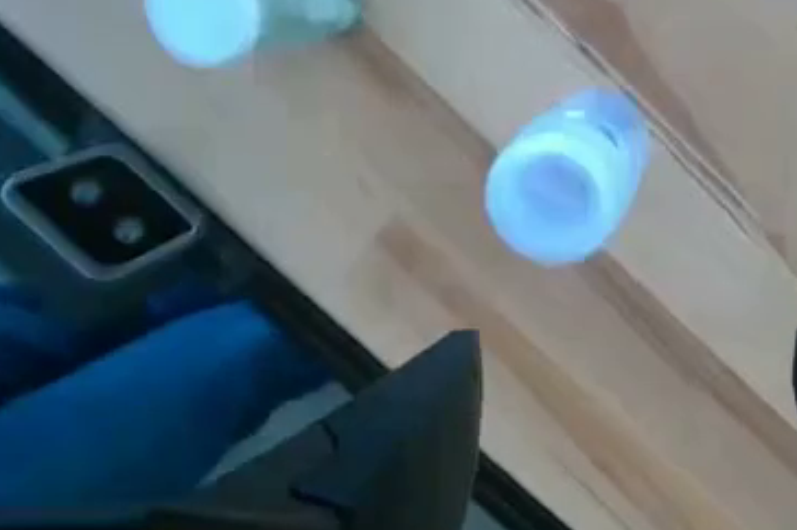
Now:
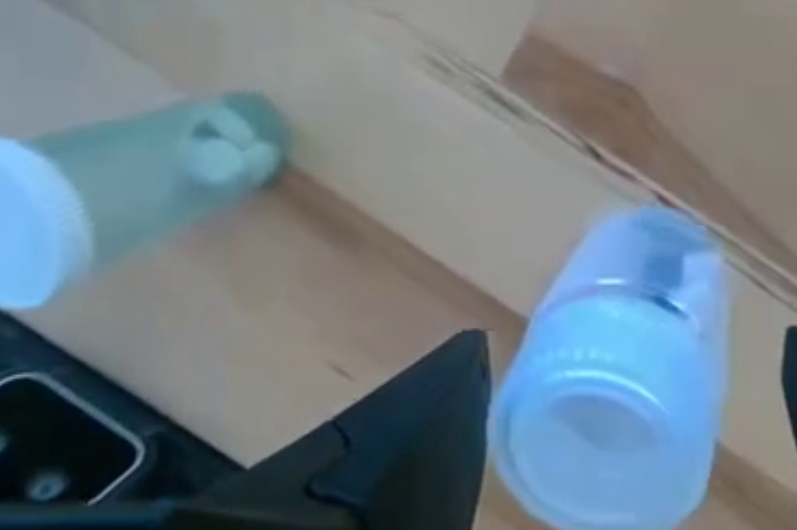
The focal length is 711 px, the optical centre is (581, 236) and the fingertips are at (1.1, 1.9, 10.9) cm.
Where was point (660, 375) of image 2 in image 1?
[597, 165]
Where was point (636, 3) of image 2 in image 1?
out of view
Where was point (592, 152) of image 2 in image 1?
[583, 49]
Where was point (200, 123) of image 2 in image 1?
out of view
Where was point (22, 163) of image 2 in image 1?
out of view
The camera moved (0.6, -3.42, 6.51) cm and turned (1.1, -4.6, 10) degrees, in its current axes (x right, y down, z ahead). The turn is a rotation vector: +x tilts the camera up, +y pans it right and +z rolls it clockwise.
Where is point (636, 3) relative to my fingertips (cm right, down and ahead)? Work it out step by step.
Match in image 1: out of view, so can't triangulate
Estimated depth: about 13.3 cm
Right of the camera = (x - centre x) * depth / focal length = (636 - 581) * 13.3 / 711 = 1.0 cm
Down from the camera = (y - centre y) * depth / focal length = (3 - 236) * 13.3 / 711 = -4.4 cm
Offset = (right, down, depth) - fingertips = (1.0, -4.4, 13.3) - (1.1, 1.9, 10.9) = (-0.1, -6.3, 2.4) cm
Between the fingers? no
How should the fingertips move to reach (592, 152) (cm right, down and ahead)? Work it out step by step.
Match in image 1: (583, 49)
Lens distortion: small
With the camera's turn undone = (583, 49) rotated by (-1.1, 4.6, -10) degrees = (608, 61)
Shift in y = 61 - 152 = -91 px
Pixels from centre = 61 - 236 = -175 px
Depth = (focal length * move down - pixels from centre * move ahead) / shift = (711 * (-3.42) - (-175) * 6.51) / (-91) = (-2431.62 - (-1139.25)) / (-91) = -1292.37 / (-91) = 14.2 cm
Right of the camera = (x - centre x) * depth / focal length = (592 - 581) * 14.2 / 711 = 0.2 cm
Down from the camera = (y - centre y) * depth / focal length = (152 - 236) * 14.2 / 711 = -1.7 cm
Offset = (right, down, depth) - fingertips = (0.2, -1.7, 14.2) - (1.1, 1.9, 10.9) = (-0.9, -3.6, 3.3) cm
Between the fingers? no
